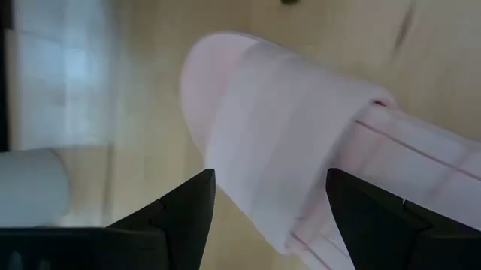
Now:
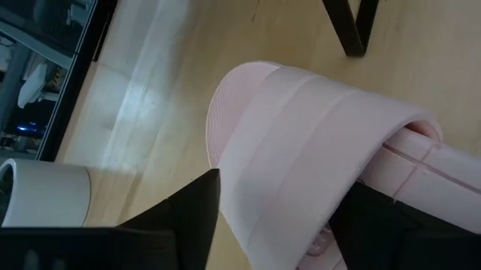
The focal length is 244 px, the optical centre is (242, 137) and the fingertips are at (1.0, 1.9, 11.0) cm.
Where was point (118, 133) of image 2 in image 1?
[74, 108]
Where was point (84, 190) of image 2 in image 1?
[59, 171]
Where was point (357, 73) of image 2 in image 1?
[296, 20]
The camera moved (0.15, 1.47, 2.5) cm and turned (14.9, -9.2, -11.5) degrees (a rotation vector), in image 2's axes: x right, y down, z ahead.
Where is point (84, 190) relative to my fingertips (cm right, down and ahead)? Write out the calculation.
In image 1: (59, 171)
Lens distortion: small
Corrected for the turn = (59, 171) rotated by (-14.9, 9.2, 11.5) degrees = (98, 199)
Parallax in x = 98 - 84 = 14 px
Pixels from centre = 98 - 242 = -144 px
Depth = (focal length * move right - pixels from centre * move ahead) / parallax = (244 * 0.15 - (-144) * 2.5) / 14 = (36.6 - (-360)) / 14 = 396.6 / 14 = 28.3 cm
Right of the camera ≈ -18.5 cm
Down from the camera ≈ 6.4 cm
Offset = (right, down, depth) - fingertips = (-18.5, 6.4, 28.3) - (1.0, 1.9, 11.0) = (-19.5, 4.5, 17.3) cm
Between the fingers? no
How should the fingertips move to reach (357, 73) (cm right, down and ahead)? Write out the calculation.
In image 1: (296, 20)
Lens distortion: small
Corrected for the turn = (296, 20) rotated by (-14.9, 9.2, 11.5) degrees = (349, 103)
Parallax in y = 103 - 73 = 30 px
Pixels from centre = 103 - 137 = -34 px
Depth = (focal length * move down - pixels from centre * move ahead) / parallax = (244 * 1.47 - (-34) * 2.5) / 30 = (358.68 - (-85)) / 30 = 443.68 / 30 = 14.8 cm
Right of the camera = (x - centre x) * depth / focal length = (357 - 242) * 14.8 / 244 = 7.0 cm
Down from the camera = (y - centre y) * depth / focal length = (73 - 137) * 14.8 / 244 = -3.9 cm
Offset = (right, down, depth) - fingertips = (7.0, -3.9, 14.8) - (1.0, 1.9, 11.0) = (6.0, -5.8, 3.8) cm
Between the fingers? no
